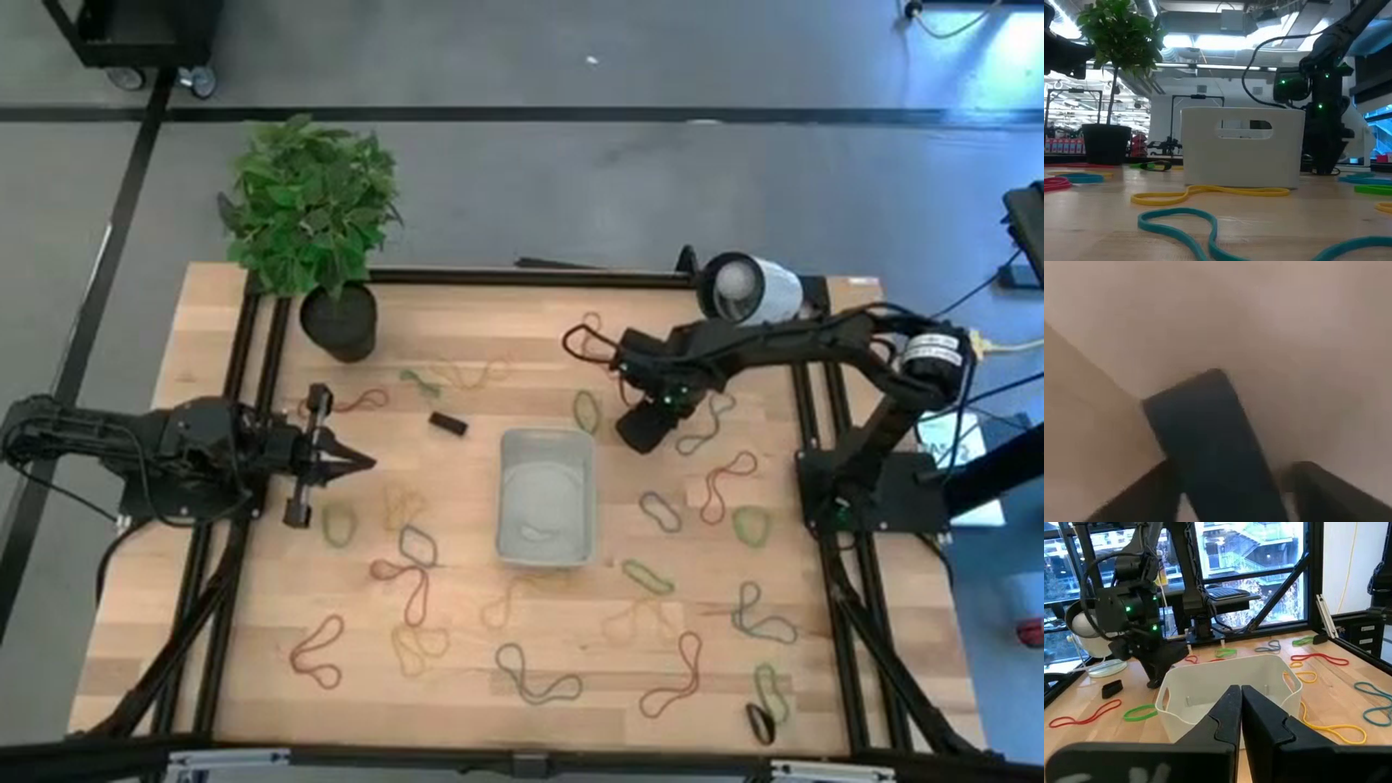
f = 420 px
Is the separation between the spot at (1140, 358) and the camera under 1.6 in?
=> No
Distance of the spot at (1215, 344) from the lens? A rough figure will do.
=> About 3 in
Less than 7.2 in between the lens and the spot at (1168, 440)?
=> Yes
how far away is the spot at (1236, 319) from the camera in this shot
A rough figure will do.
=> About 3 in
Give me the range from the camera to the small dark block at (1227, 499). A rough figure will do.
=> About 3 in
